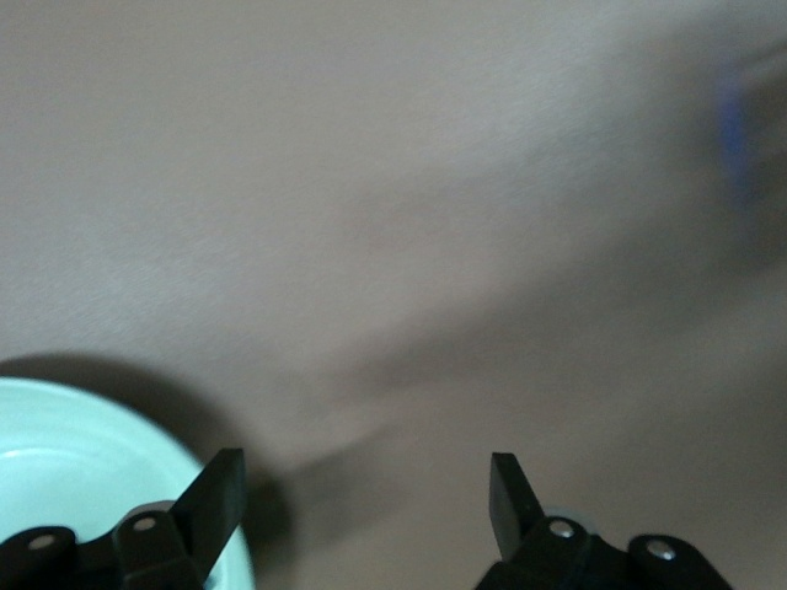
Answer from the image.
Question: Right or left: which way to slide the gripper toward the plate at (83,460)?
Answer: For the plate at (83,460), it's left.

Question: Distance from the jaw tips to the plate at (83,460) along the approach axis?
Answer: 0.05 m ahead.

